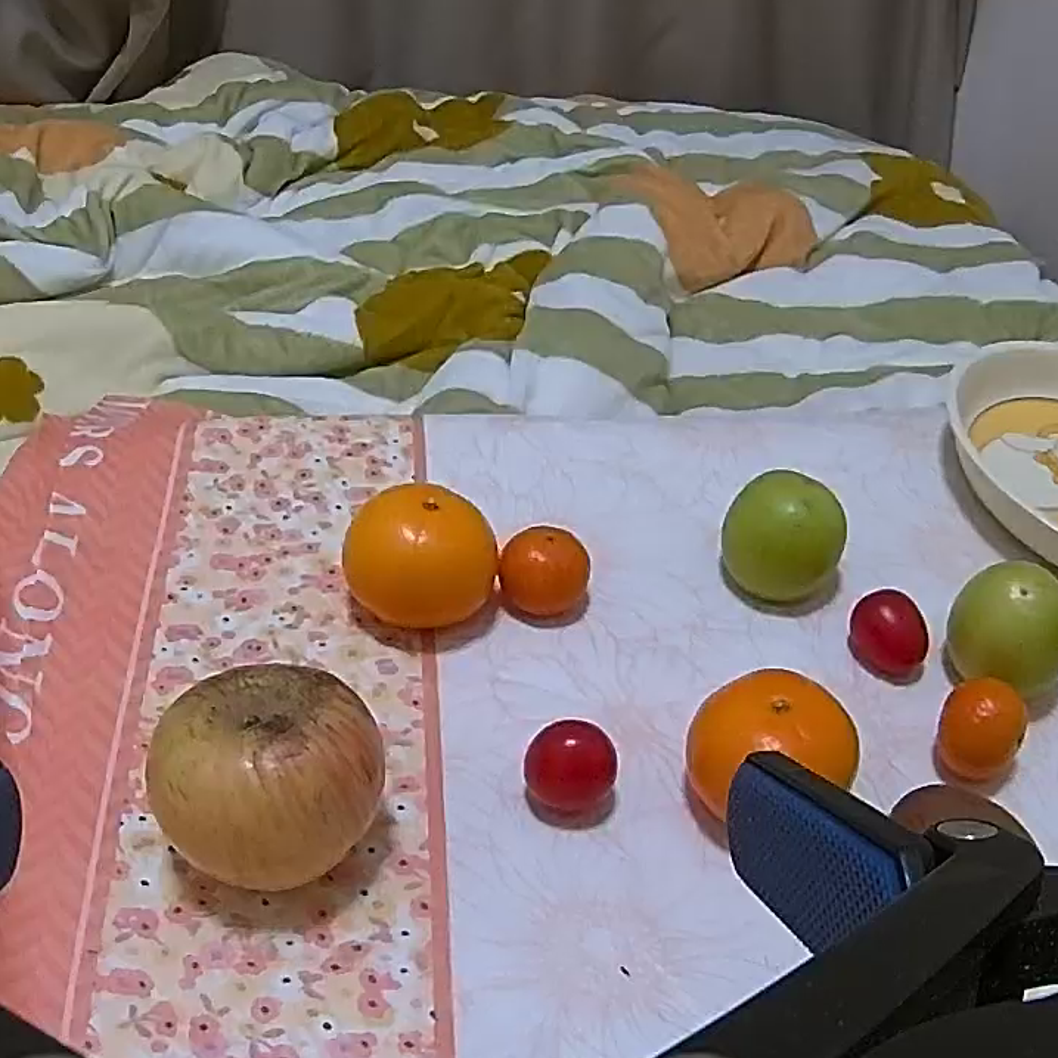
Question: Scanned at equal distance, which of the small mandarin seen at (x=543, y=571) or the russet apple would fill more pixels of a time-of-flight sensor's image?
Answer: the russet apple

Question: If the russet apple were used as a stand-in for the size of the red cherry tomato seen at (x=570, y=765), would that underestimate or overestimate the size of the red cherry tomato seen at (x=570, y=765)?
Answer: overestimate

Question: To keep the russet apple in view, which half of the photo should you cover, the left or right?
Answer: right

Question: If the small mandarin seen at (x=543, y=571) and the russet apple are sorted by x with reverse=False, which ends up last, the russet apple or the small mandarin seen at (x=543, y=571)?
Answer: the small mandarin

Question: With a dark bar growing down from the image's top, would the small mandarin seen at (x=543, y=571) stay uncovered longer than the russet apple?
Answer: no

